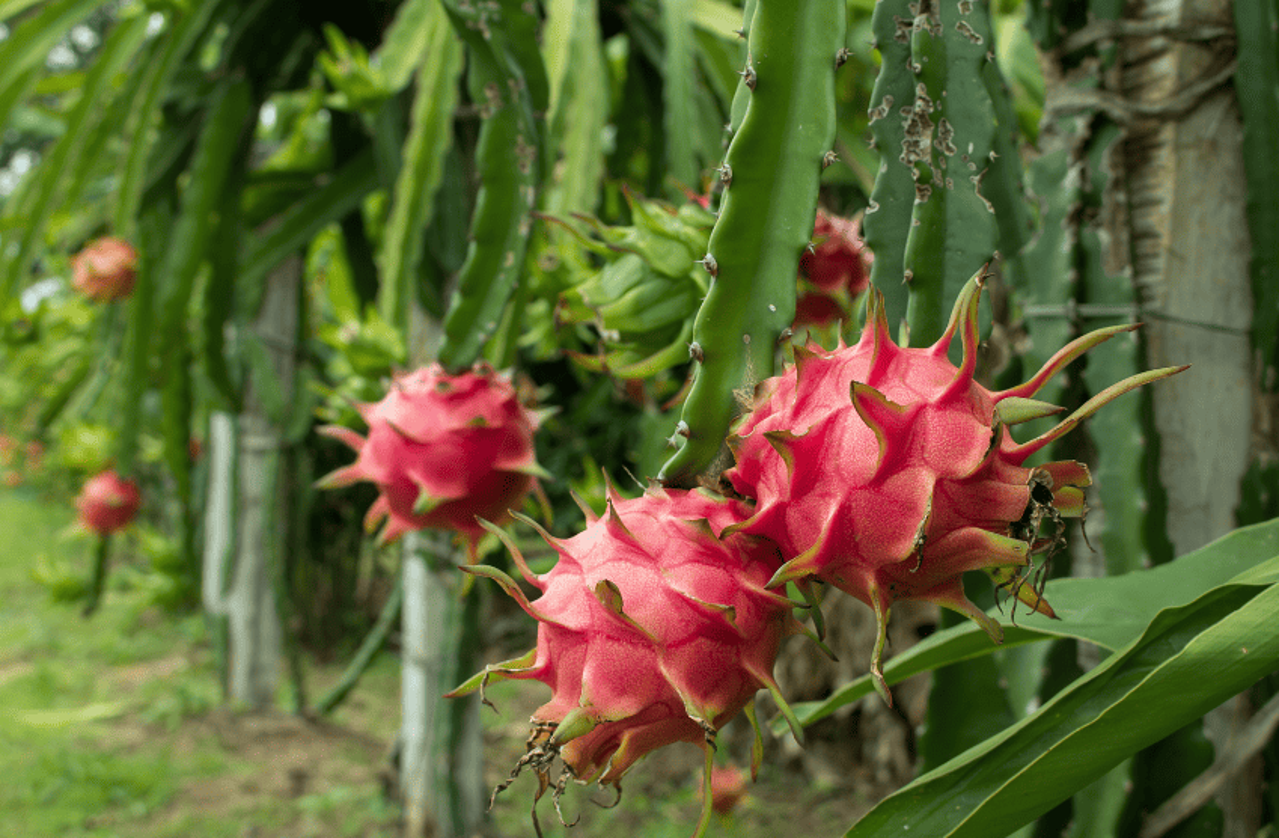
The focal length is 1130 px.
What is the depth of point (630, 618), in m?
0.379
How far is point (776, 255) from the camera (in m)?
0.430
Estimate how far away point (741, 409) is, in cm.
41.8
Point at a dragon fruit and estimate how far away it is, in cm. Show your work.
Position in the image: (907, 469)
Edges: (731, 478), (1178, 370)
Apparent size = √((1178 − 731)² + (478 − 370)²) = 460 px
Physical size ≈ 15.5 cm
Depth = focal length × physical size ÷ apparent size = 1130 × 15.5 ÷ 460 = 38.1 cm
